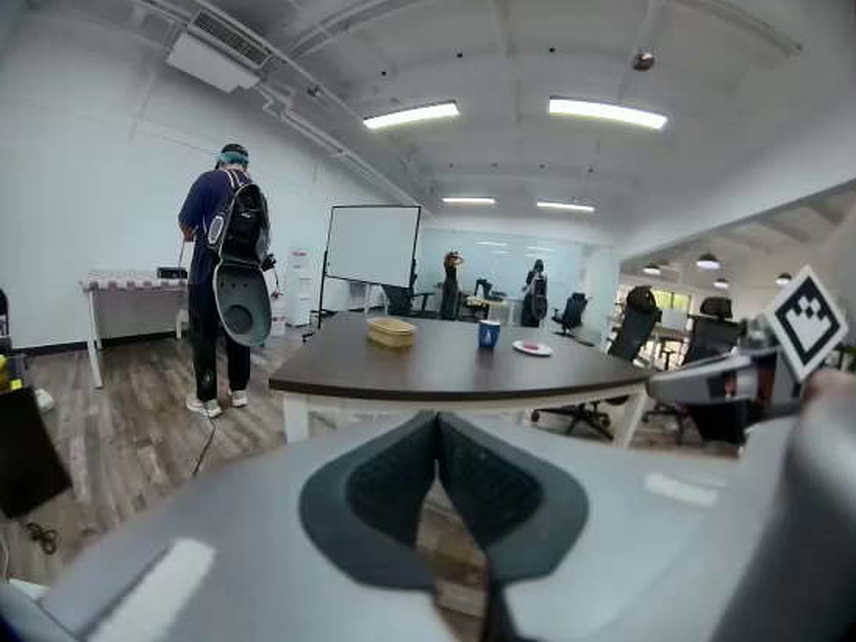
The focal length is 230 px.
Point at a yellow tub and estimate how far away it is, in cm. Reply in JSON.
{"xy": [391, 333], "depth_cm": 72.4}
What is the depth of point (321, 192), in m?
3.72
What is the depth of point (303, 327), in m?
3.38
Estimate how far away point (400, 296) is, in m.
3.11
